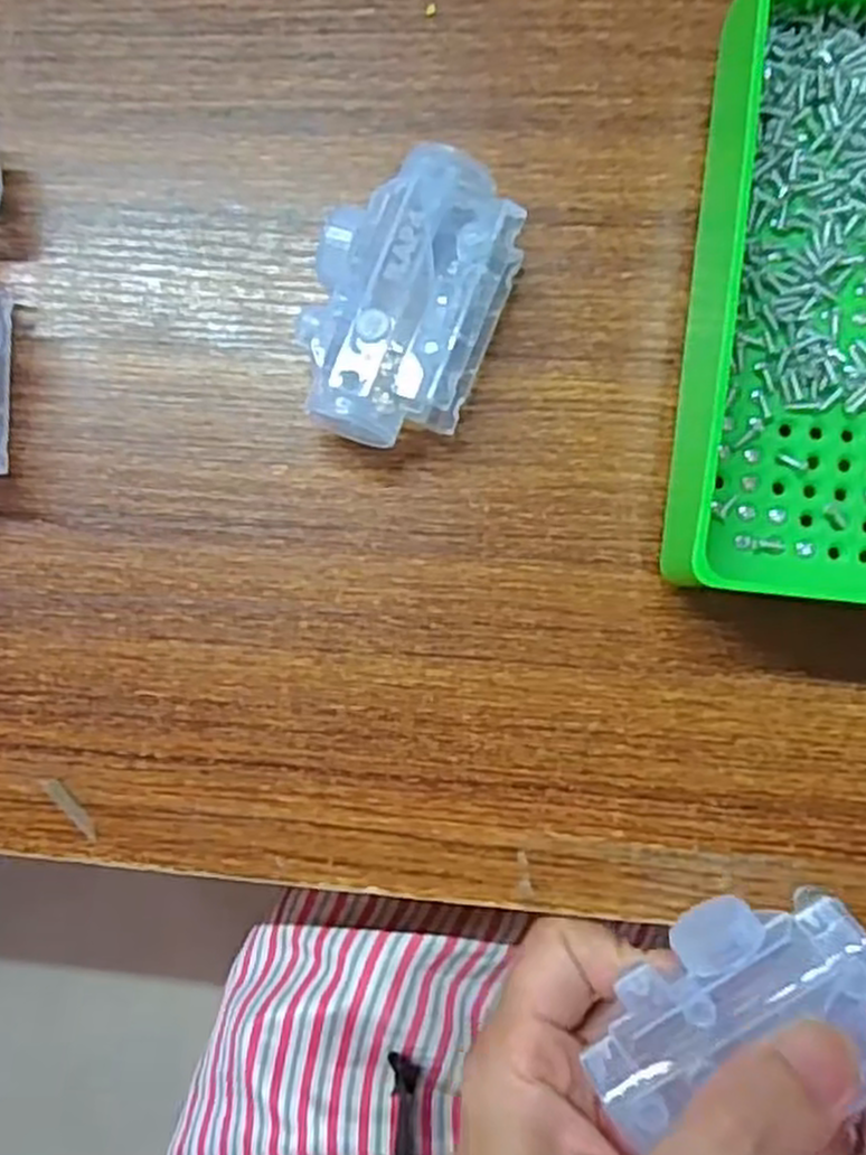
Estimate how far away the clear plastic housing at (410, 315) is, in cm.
21.4
